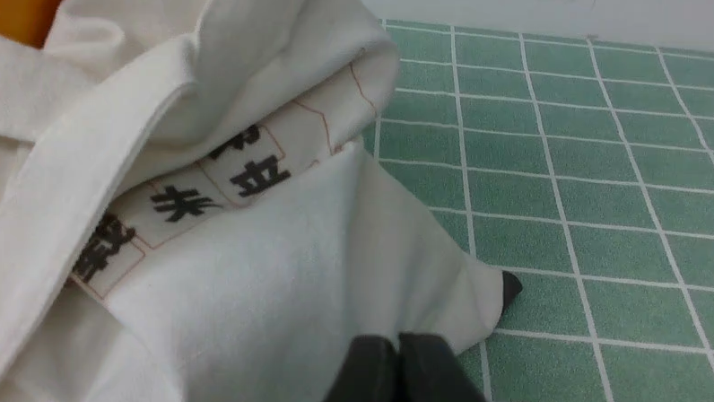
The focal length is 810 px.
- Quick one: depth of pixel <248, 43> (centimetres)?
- 16.4 centimetres.
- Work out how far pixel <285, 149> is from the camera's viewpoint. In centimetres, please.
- 19.7 centimetres.
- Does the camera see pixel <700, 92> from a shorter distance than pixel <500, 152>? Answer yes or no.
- No.
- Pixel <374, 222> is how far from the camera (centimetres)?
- 23.6 centimetres.
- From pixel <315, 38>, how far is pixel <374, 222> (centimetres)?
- 7.2 centimetres.
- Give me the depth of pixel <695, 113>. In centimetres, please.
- 55.1 centimetres.
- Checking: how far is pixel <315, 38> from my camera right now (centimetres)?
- 17.9 centimetres.
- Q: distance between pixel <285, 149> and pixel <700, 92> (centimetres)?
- 46.5 centimetres.
